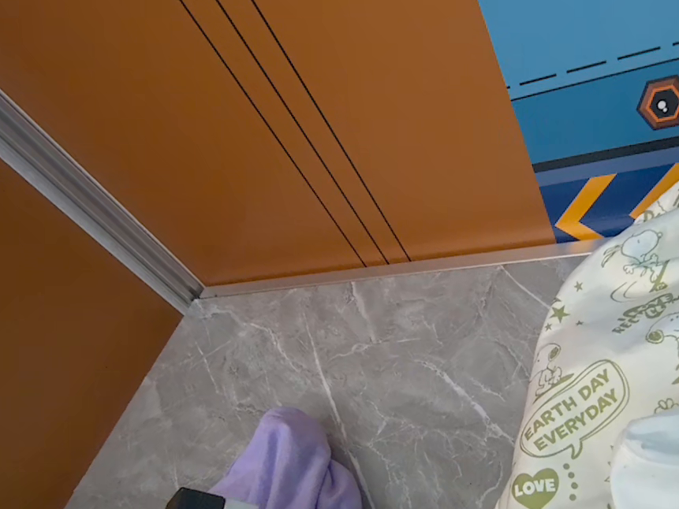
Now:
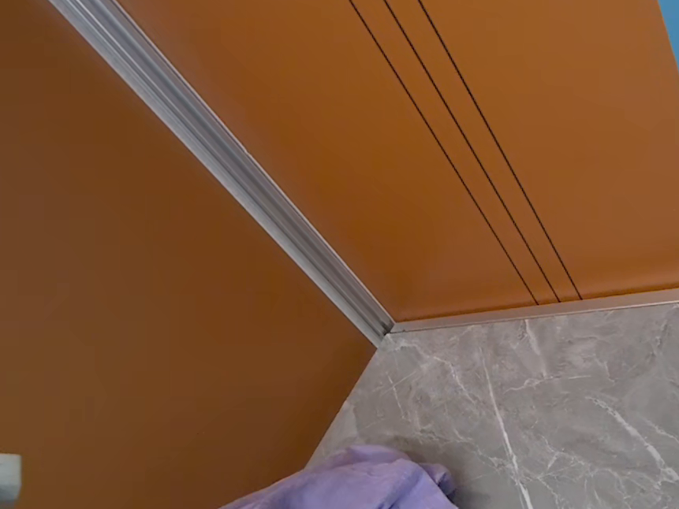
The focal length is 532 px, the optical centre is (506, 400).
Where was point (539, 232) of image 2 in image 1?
[360, 188]
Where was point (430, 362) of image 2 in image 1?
[248, 329]
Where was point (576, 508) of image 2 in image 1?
[406, 472]
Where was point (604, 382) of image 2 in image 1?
[432, 344]
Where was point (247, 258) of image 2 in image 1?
out of view
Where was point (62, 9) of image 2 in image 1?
out of view
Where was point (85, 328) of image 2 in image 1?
out of view
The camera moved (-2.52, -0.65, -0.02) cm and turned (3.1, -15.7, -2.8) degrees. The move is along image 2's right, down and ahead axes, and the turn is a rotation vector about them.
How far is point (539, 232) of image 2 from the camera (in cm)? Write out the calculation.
Match in image 1: (360, 188)
Lens distortion: small, but non-square pixels can throw off triangulation
Estimated depth ≈ 65.4 cm
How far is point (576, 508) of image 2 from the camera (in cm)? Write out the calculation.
Match in image 1: (406, 472)
Lens distortion: small
Without the rotation = (406, 472) rotated by (-3.1, 15.7, 2.8) degrees = (549, 499)
Shift in x = 549 - 576 = -27 px
Pixels from centre = 549 - 506 = 43 px
Depth = (focal length * move right - pixels from centre * move ahead) / shift = (532 * (-2.52) - 43 * (-0.02)) / (-27) = (-1340.64 - (-0.86)) / (-27) = -1339.78 / (-27) = 49.6 cm
